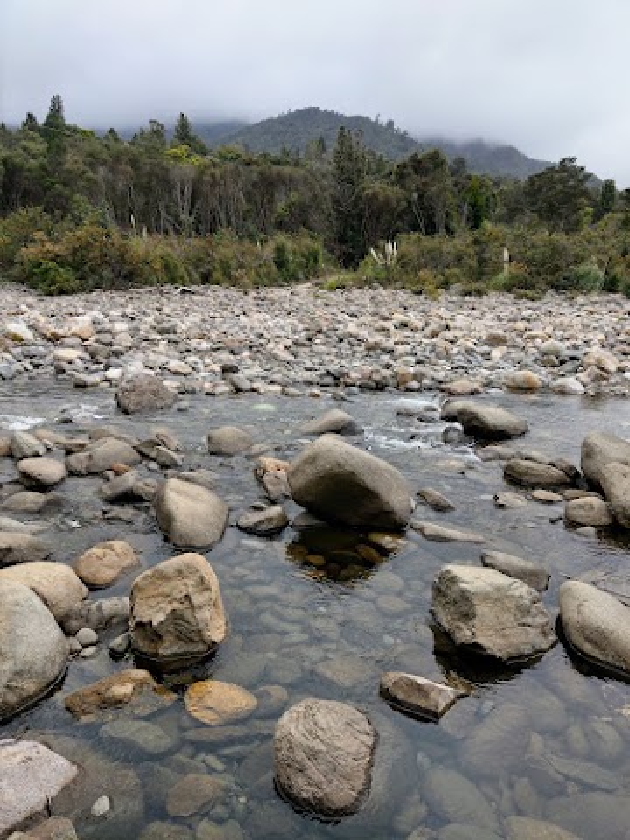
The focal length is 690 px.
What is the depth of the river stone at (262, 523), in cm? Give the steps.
Edges: (237, 528), (288, 518)
Real size ≈ 37.2 cm
Apparent size = sqrt((288 - 237)^2 + (528 - 518)^2) = 52 px
Distance = focal length * real size / apparent size = 690 * 37.2 / 52 = 493.6 cm
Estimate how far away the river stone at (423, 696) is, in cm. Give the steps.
Edges: (380, 680), (455, 703)
Real size ≈ 36.0 cm
Apparent size = sqrt((455 - 380)^2 + (703 - 680)^2) = 78 px
Distance = focal length * real size / apparent size = 690 * 36.0 / 78 = 318.5 cm
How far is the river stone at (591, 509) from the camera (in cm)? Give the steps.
Edges: (564, 511), (610, 511)
Real size ≈ 34.2 cm
Apparent size = 610 - 564 = 46 px
Distance = focal length * real size / apparent size = 690 * 34.2 / 46 = 513.0 cm
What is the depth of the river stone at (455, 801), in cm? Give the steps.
Edges: (423, 778), (497, 823)
Real size ≈ 33.7 cm
Apparent size = sqrt((497 - 423)^2 + (823 - 778)^2) = 87 px
Distance = focal length * real size / apparent size = 690 * 33.7 / 87 = 267.3 cm
